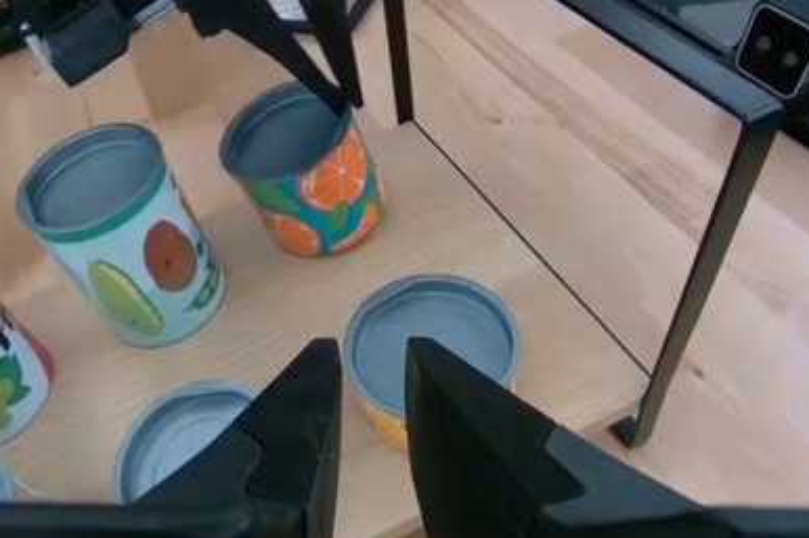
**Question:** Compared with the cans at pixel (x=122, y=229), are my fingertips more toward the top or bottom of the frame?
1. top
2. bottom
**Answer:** 2. bottom

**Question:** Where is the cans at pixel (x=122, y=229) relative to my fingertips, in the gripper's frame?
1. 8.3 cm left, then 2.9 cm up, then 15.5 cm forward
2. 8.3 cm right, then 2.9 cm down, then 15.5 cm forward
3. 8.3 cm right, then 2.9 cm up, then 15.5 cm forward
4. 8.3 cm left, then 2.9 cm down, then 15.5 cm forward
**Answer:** 4. 8.3 cm left, then 2.9 cm down, then 15.5 cm forward

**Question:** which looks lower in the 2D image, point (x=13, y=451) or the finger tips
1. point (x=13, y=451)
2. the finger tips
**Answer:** 1. point (x=13, y=451)

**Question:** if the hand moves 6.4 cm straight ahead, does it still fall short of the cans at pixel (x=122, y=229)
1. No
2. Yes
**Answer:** 2. Yes

